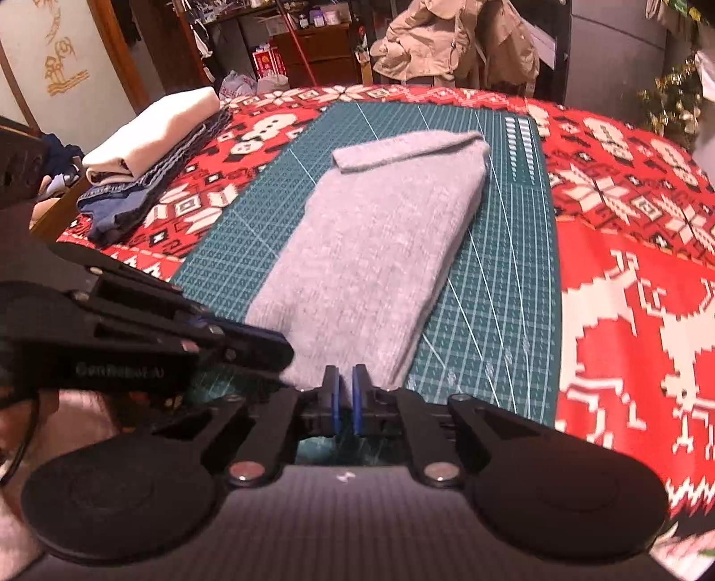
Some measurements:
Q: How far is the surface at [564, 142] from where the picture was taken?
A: About 30.9 centimetres
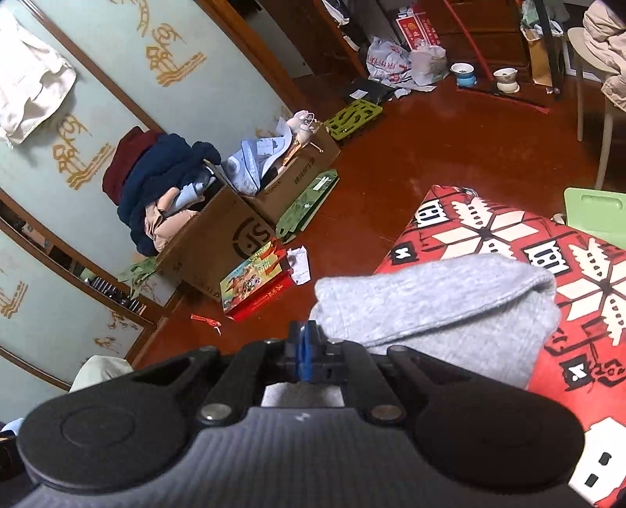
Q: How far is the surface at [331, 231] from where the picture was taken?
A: About 111.6 centimetres
